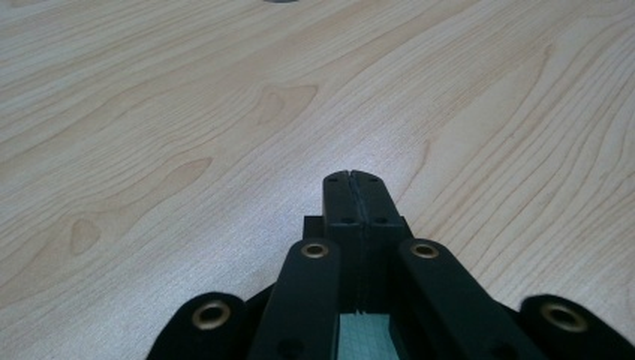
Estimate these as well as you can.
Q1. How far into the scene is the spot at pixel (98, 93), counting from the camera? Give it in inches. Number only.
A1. 6.5

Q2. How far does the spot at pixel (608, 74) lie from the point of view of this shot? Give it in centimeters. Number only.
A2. 18.5

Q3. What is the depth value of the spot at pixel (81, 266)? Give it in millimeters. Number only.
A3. 124

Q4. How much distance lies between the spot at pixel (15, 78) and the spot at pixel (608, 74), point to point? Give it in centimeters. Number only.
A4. 32.4

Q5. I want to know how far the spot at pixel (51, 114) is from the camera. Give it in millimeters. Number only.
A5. 158

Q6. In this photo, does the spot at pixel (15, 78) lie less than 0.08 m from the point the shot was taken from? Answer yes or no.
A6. no

